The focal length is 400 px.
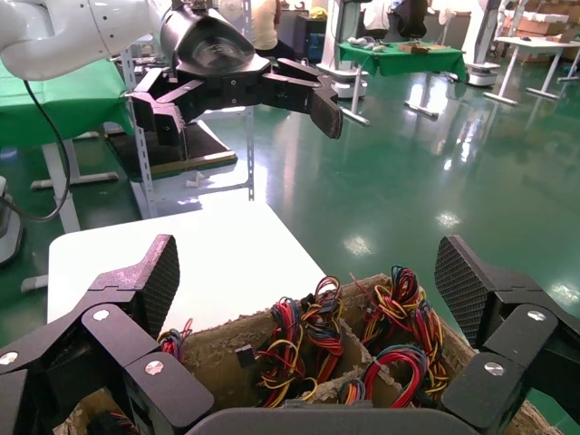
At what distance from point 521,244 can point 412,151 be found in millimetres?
1112

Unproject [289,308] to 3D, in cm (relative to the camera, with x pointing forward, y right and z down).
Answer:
(41.0, -0.1, 9.5)

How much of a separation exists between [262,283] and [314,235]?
1.208m

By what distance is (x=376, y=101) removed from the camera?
3.890 metres

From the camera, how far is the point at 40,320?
150.5 cm

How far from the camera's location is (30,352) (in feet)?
0.280

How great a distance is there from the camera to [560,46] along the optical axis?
13.274 ft

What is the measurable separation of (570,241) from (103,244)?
7.160 ft

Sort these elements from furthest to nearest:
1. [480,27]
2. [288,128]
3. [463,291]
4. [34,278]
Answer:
[480,27] → [288,128] → [34,278] → [463,291]

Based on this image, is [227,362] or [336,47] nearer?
[227,362]

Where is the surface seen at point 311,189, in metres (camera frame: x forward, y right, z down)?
(2.400, 0.128, -0.166)

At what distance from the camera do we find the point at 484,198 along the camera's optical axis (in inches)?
92.75

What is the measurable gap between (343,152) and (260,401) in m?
2.535

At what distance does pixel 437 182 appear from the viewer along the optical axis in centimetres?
250.7

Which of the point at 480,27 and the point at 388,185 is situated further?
the point at 480,27

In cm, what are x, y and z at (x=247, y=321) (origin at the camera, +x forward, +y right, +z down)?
(41.2, -4.4, 10.9)

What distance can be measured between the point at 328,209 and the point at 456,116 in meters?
2.056

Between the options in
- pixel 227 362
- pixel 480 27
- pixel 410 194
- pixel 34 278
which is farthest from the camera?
pixel 480 27

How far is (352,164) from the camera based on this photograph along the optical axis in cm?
269.4

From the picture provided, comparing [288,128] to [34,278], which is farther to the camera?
[288,128]

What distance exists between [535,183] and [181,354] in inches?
108.15

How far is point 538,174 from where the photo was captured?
8.697ft

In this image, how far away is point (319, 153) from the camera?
9.311 feet
